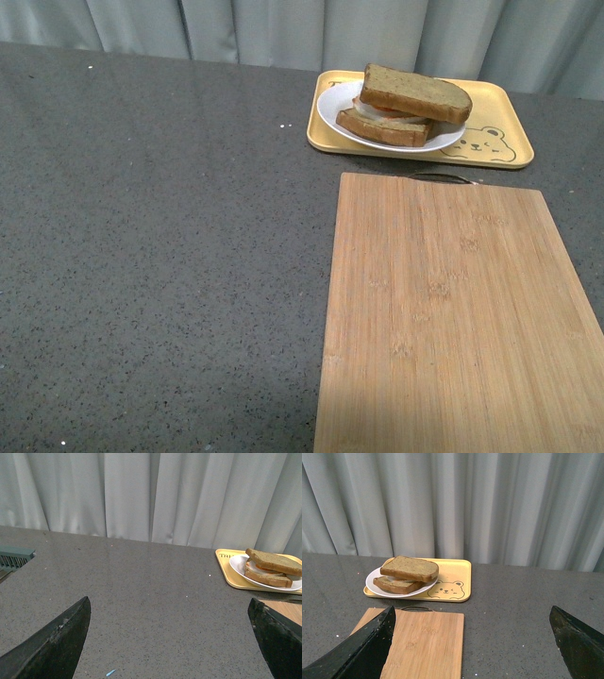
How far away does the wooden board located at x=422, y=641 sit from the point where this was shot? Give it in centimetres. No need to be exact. 38 centimeters
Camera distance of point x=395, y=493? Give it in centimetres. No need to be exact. 61 centimeters
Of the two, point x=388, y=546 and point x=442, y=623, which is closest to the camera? point x=442, y=623
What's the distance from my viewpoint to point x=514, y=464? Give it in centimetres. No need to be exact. 57 centimeters
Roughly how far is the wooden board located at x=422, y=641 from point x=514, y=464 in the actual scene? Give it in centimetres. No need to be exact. 56 centimeters
